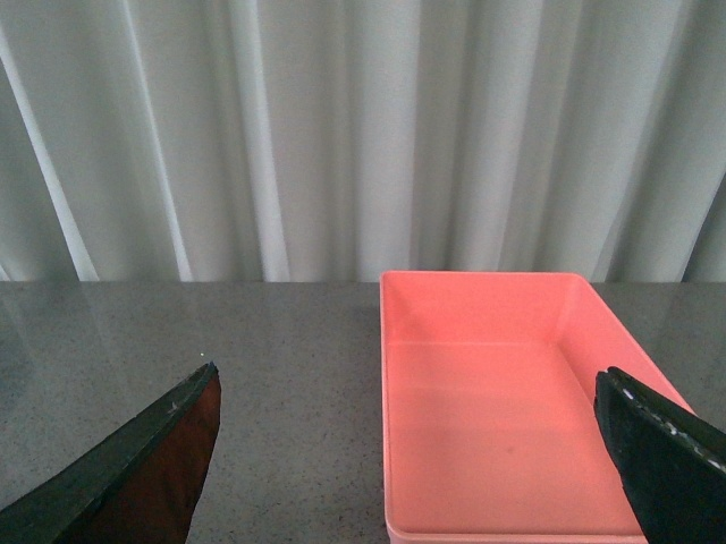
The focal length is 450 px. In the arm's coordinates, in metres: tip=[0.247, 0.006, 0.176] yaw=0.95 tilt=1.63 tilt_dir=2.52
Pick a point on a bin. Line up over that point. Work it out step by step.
Bin: pixel (498, 431)
Where the gripper would land: below the picture
Offset right in the picture: about 0.119 m
Offset up in the picture: about 0.248 m
Picture right, in the arm's axes = (cos(yaw), sin(yaw)) = (cos(0.95), sin(0.95)) = (0.582, 0.813)
Picture up, in the arm's axes = (-sin(yaw), cos(yaw)) = (-0.813, 0.582)
Move = offset right * picture right + offset up * picture up = 0.119 * (0.582, 0.813) + 0.248 * (-0.813, 0.582) = (-0.132, 0.241) m
New position = tip + move = (0.247, 0.006) + (-0.132, 0.241) = (0.115, 0.247) m
Distance to move = sqrt((-0.132)^2 + 0.241^2) = 0.275 m
Lined up to begin with (within 0.02 m)? 0.275 >= 0.02, so no
